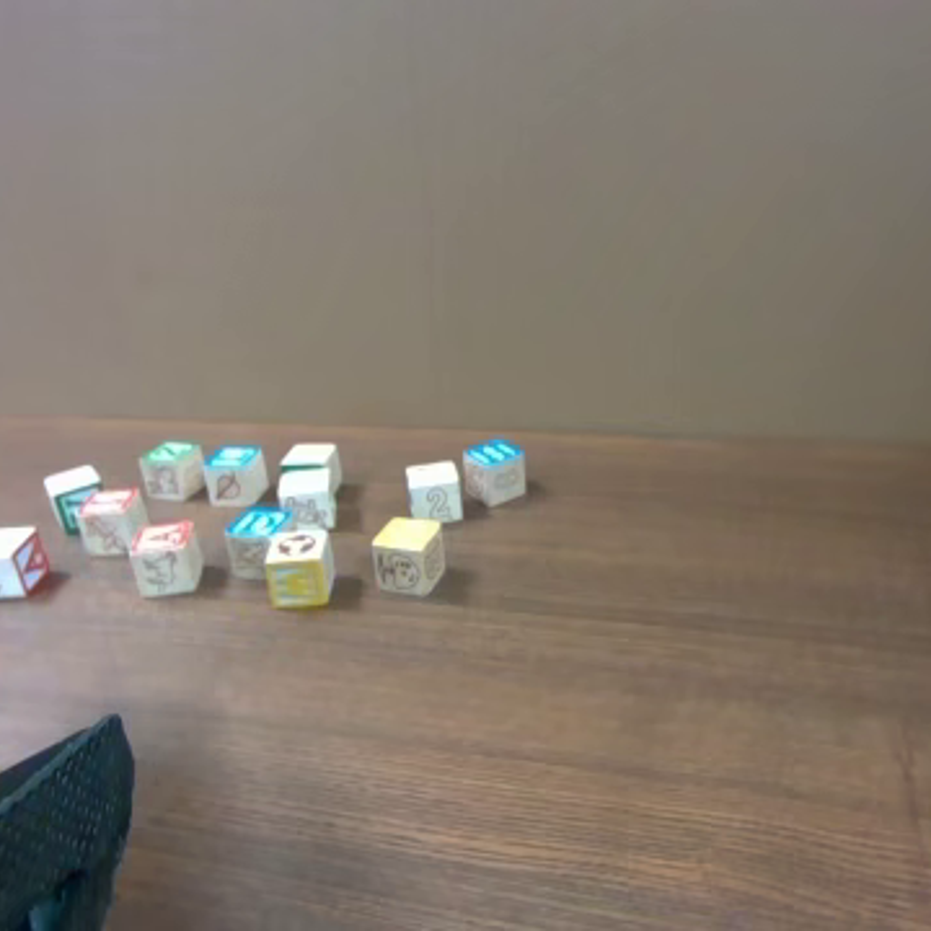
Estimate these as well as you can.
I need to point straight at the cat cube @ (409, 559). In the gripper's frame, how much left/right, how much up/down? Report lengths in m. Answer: You'd move 0.070 m left and 0.161 m down.
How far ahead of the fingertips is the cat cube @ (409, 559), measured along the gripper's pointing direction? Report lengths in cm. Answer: 31.4 cm forward.
